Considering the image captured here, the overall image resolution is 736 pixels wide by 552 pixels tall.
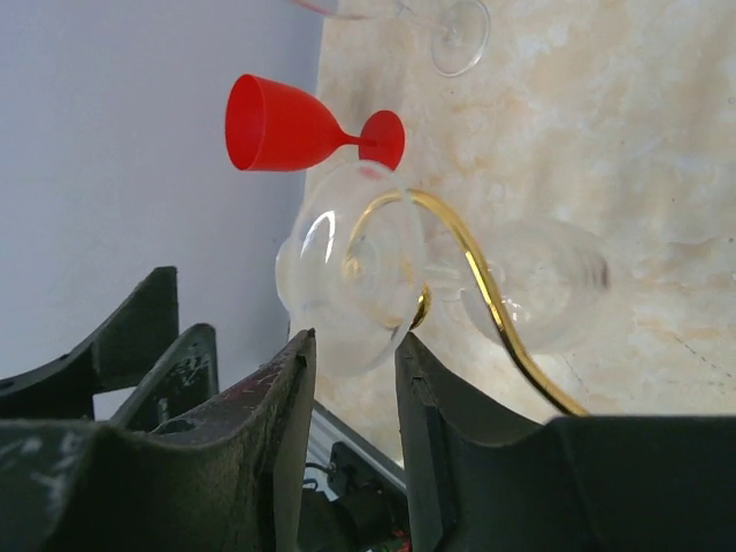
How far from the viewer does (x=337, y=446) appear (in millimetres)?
582

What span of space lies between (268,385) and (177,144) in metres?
0.544

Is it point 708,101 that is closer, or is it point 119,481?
point 119,481

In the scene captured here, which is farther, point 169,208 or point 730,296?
point 169,208

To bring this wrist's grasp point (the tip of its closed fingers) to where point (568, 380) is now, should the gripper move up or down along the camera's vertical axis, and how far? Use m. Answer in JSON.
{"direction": "down", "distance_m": 0.061}

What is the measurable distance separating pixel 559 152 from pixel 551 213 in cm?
4.8

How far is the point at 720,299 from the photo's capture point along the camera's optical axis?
11.20 inches

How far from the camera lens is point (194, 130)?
566 millimetres

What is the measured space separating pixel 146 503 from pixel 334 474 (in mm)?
601

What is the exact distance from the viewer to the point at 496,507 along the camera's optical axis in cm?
5.3

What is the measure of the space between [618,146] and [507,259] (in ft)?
0.399

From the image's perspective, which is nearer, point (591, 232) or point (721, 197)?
point (721, 197)

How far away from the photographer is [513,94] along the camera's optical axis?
0.382 m

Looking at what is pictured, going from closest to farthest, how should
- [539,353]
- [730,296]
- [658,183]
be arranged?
1. [730,296]
2. [658,183]
3. [539,353]

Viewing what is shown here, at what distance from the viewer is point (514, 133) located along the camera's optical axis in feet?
1.260

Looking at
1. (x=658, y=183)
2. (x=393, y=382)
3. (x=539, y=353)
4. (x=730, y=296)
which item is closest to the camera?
(x=730, y=296)

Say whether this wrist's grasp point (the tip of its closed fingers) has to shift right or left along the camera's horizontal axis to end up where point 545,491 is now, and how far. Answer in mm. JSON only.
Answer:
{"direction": "right", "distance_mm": 20}

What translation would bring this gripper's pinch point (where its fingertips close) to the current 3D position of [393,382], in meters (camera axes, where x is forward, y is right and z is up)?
(0.363, 0.033, -0.096)

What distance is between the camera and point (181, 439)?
65mm

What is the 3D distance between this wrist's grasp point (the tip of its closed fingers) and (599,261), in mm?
262

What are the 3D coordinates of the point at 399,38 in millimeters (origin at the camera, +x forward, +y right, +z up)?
(475, 34, 256)

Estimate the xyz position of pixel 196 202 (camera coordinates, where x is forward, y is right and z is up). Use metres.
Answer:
(0.593, -0.227, 0.102)

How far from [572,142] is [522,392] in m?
0.212

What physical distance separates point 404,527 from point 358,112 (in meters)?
0.478

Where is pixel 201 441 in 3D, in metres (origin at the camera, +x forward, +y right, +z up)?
(0.065, -0.024, -0.023)

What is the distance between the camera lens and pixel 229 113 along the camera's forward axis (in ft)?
1.390

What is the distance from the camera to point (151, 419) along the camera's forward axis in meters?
0.193
